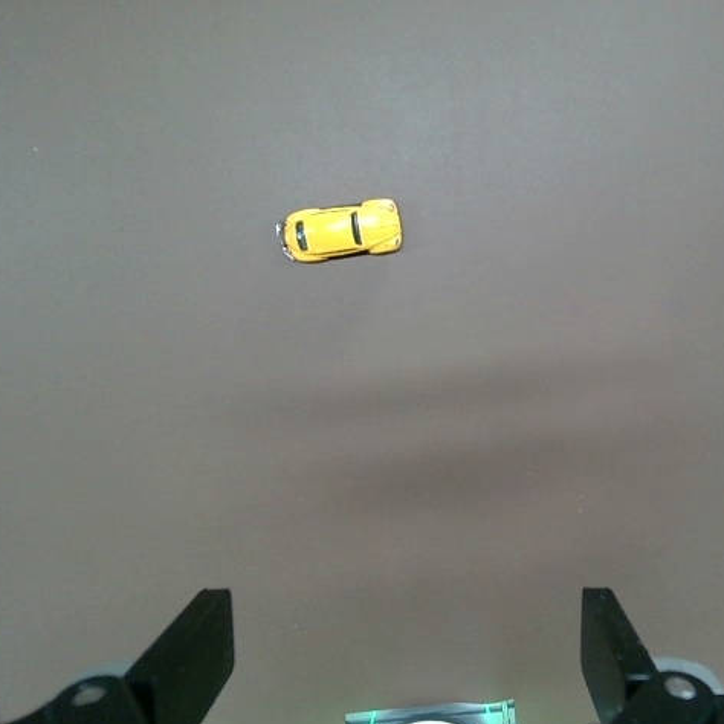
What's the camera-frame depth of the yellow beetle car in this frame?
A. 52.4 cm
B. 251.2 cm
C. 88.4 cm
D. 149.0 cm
A.
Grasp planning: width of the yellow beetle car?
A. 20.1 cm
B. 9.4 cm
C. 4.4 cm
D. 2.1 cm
C.
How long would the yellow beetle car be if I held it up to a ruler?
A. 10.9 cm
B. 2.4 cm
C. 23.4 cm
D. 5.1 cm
A.
